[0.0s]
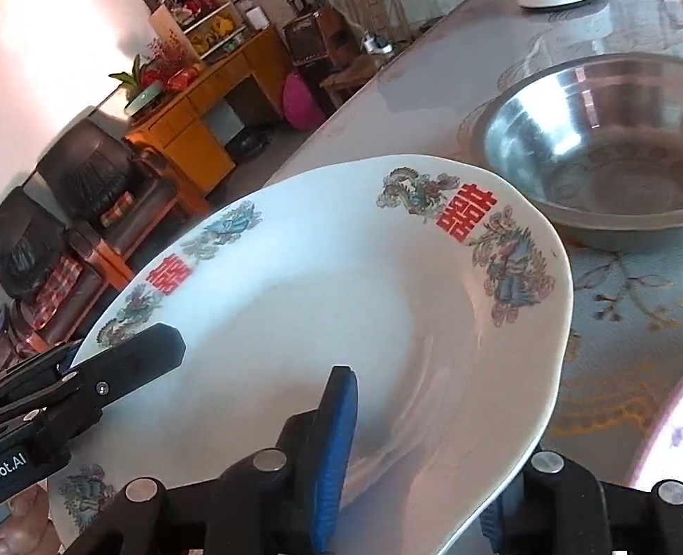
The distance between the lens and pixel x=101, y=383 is 14 cm.
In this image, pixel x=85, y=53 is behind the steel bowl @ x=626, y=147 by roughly 209 cm.
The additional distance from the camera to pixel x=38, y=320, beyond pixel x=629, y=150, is 182 cm.
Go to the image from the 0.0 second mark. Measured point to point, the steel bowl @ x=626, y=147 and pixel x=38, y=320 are 270 cm apart.
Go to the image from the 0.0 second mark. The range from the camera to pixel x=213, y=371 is 18 cm.
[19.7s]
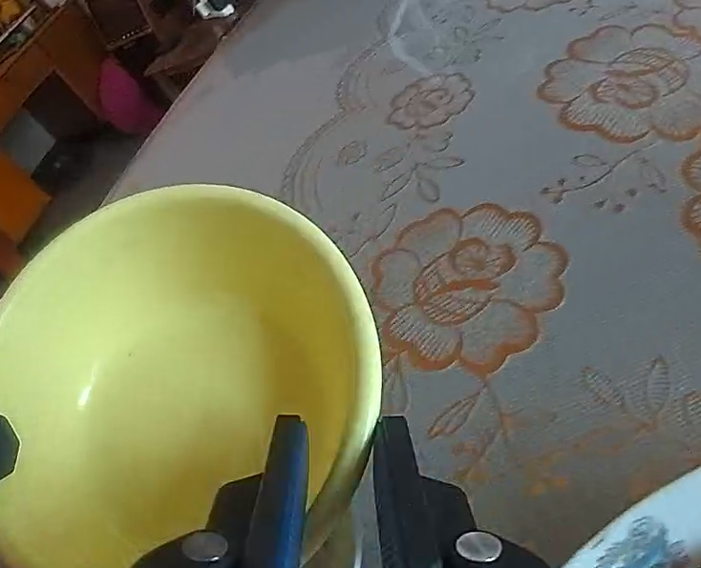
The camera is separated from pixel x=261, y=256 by 16 cm.
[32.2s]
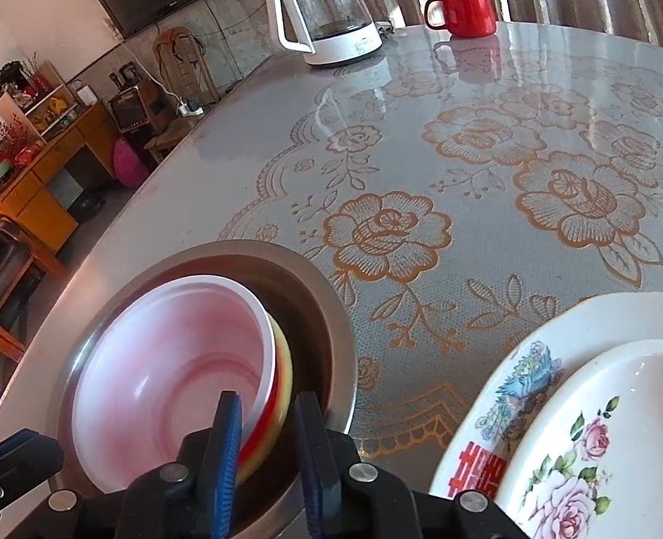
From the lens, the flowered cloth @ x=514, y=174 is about 25 cm away.
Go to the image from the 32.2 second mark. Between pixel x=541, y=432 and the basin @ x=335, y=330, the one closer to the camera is pixel x=541, y=432.
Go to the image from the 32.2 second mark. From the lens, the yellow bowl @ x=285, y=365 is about 14 cm away.
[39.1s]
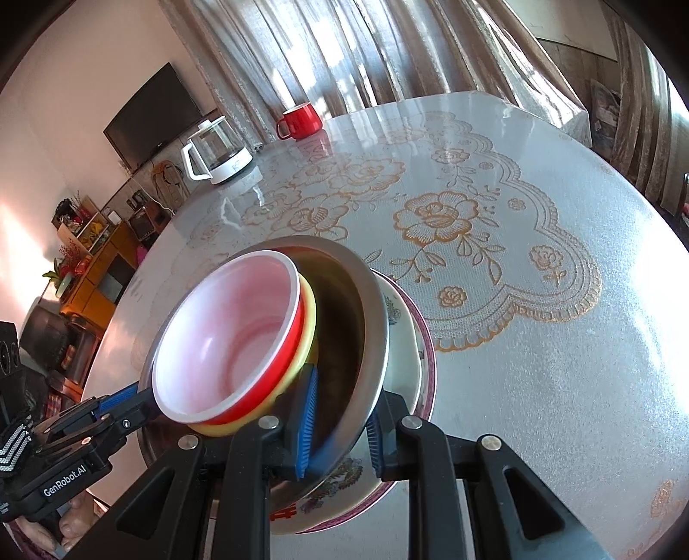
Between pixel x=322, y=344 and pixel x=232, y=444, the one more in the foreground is pixel x=232, y=444.
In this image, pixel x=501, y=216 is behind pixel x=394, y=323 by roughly 7 cm.
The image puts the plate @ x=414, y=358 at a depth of 13 cm.
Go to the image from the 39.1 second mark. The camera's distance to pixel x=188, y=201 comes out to 67 cm.
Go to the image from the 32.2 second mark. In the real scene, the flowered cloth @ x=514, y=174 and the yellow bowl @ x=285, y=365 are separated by 23 cm, point to point.
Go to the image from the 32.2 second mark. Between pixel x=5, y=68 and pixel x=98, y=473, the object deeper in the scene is pixel x=5, y=68.
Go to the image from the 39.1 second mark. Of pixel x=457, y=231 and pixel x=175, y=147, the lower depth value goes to pixel x=457, y=231.
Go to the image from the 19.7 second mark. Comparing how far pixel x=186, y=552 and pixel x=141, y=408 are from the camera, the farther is pixel x=141, y=408.
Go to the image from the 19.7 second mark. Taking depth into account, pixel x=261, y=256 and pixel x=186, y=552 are 10 cm apart.
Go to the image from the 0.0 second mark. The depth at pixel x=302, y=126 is 272 cm.
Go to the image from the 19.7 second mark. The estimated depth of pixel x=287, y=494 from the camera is 9 cm.
